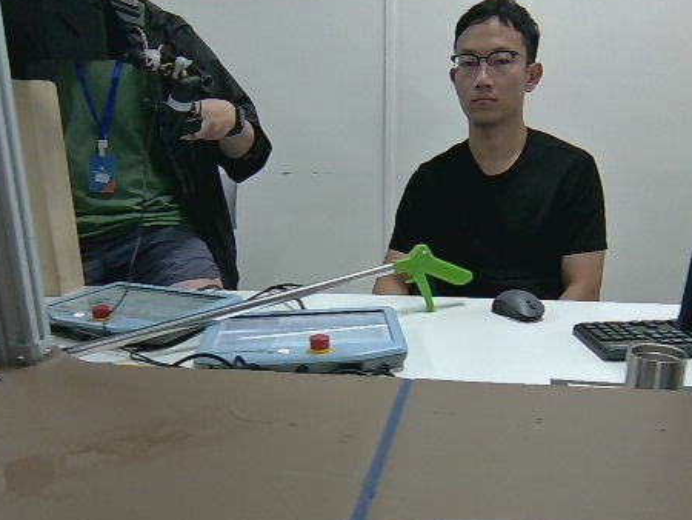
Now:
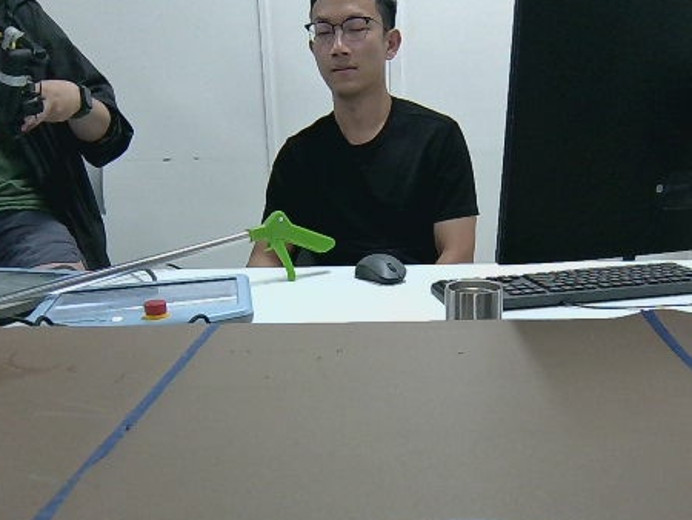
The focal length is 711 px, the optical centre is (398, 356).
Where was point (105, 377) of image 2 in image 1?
[327, 434]
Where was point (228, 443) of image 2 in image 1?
out of view
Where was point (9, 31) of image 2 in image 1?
[179, 61]
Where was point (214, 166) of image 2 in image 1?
[332, 181]
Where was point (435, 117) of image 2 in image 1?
[572, 151]
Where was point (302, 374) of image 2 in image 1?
[512, 445]
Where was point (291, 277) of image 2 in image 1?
[429, 309]
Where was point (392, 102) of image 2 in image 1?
[528, 133]
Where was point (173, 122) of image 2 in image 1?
[295, 137]
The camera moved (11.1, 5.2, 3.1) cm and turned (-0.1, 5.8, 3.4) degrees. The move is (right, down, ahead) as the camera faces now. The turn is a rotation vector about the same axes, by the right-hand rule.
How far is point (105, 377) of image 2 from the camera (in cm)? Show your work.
In image 1: (327, 434)
Lens distortion: small
Without the rotation = (327, 434) rotated by (0.1, -5.8, -3.4) degrees = (258, 440)
Parallax in x = 258 - 105 = 153 px
Pixels from centre = 258 - 398 = -140 px
Depth = (focal length × move right - pixels from centre × move ahead) / parallax = (711 × 11.1 - (-140) × 3.1) / 153 = (7892.1 - (-434)) / 153 = 8326.1 / 153 = 54.4 cm
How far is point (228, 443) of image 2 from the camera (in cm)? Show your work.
In image 1: out of view, so can't triangulate
Estimated depth ≈ 43.4 cm
